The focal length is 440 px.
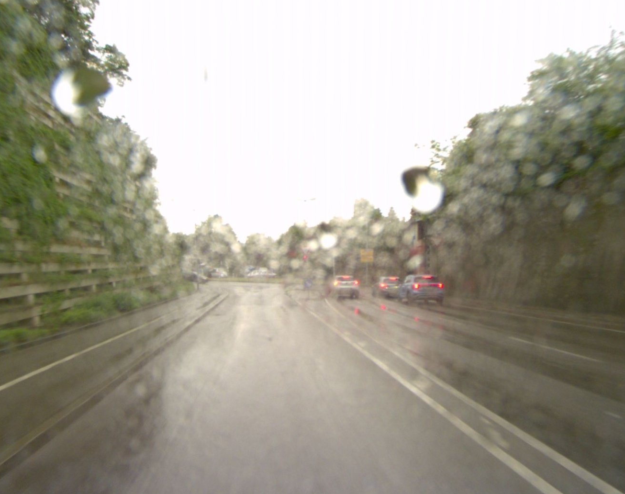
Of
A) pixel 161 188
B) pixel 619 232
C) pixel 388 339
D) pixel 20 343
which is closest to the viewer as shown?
pixel 20 343

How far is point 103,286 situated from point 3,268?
26.1 ft

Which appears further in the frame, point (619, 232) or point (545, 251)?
point (545, 251)

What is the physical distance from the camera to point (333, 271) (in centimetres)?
6335

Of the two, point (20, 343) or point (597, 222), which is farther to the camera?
point (597, 222)

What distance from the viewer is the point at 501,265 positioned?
2223cm

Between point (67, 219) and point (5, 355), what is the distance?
8.33 meters

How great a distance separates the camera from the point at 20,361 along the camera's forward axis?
294 inches

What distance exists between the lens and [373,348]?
9732 mm

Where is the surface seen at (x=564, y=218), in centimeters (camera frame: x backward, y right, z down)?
(-1814, 941, -97)

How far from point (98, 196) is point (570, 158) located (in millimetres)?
20456

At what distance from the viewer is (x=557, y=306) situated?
1706 cm

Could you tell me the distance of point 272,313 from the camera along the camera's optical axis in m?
17.7

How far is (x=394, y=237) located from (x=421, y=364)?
186 ft

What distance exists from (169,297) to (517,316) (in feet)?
55.8

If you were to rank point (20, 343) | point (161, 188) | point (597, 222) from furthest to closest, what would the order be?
1. point (161, 188)
2. point (597, 222)
3. point (20, 343)

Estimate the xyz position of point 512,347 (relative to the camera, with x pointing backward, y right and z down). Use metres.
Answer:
(-9.88, 4.22, 2.21)

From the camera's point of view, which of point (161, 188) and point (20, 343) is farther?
point (161, 188)

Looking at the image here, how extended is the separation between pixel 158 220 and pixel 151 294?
14.1 meters

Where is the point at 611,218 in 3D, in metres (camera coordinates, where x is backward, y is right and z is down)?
(-15.53, 9.45, -0.81)

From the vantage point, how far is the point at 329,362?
27.5 ft

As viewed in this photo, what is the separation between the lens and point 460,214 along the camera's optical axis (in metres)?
29.1

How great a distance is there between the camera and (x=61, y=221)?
44.5ft
